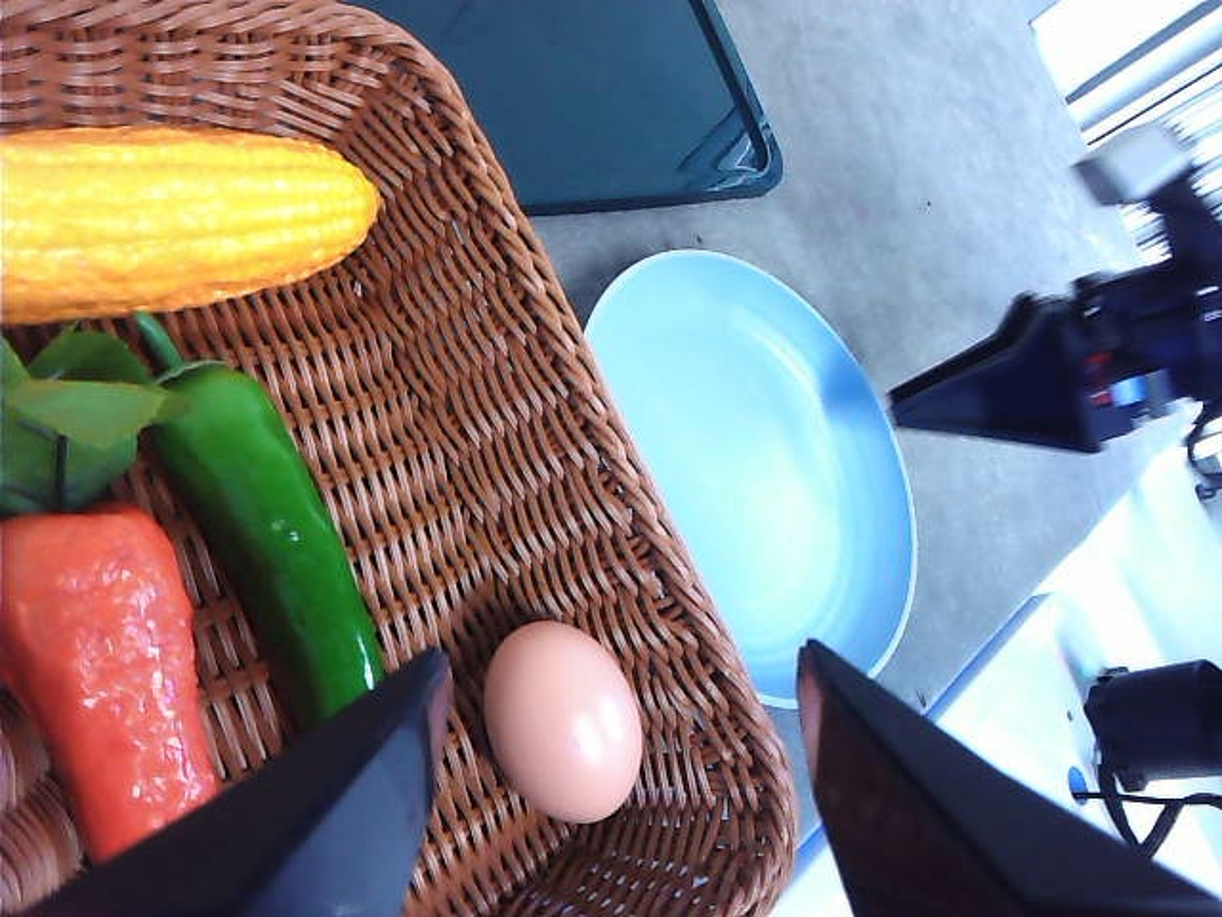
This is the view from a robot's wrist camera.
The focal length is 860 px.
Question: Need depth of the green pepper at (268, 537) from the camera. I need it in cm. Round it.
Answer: The green pepper at (268, 537) sits about 22 centimeters away.

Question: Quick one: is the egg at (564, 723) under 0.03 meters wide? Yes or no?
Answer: No.

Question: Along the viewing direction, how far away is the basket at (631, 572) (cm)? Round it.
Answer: The camera is 28 centimeters from the basket at (631, 572).

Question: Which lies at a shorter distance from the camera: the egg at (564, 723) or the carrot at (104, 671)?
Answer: Looks like the carrot.

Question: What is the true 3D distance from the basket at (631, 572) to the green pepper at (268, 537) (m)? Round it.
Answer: Roughly 0.11 meters.

